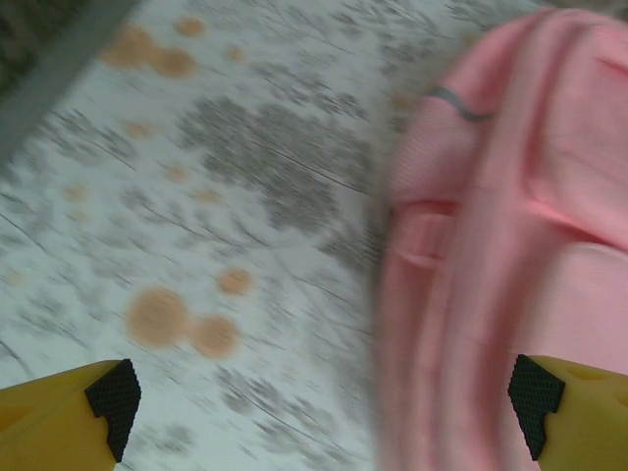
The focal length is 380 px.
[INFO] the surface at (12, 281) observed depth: 25 cm
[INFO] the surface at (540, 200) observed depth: 22 cm
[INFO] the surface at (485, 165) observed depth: 23 cm
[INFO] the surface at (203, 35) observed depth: 32 cm
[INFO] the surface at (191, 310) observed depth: 26 cm
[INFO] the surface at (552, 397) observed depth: 8 cm
